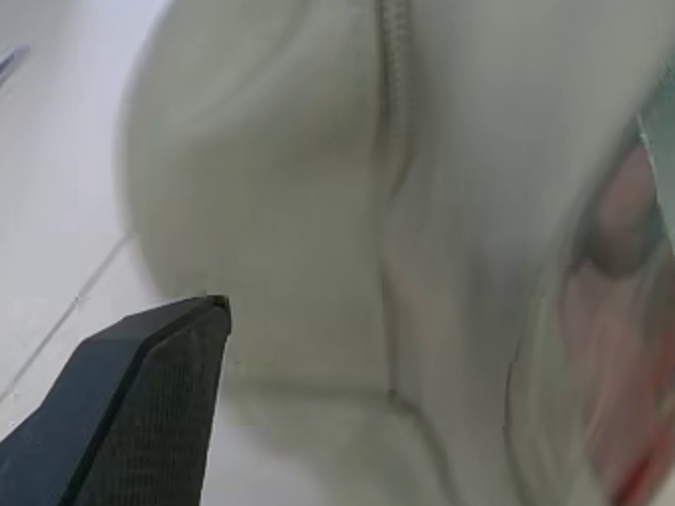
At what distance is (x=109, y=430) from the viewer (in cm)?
6.9

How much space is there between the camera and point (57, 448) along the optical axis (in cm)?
6.8

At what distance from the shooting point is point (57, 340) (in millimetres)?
288

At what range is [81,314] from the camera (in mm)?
291

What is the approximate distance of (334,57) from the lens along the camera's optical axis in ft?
0.34

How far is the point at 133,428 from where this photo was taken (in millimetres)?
74

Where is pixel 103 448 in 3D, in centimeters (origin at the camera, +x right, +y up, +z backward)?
(-2.0, -1.7, -6.8)

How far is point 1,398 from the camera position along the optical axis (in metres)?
0.28

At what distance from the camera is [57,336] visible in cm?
28.9

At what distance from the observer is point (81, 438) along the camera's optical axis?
68 mm
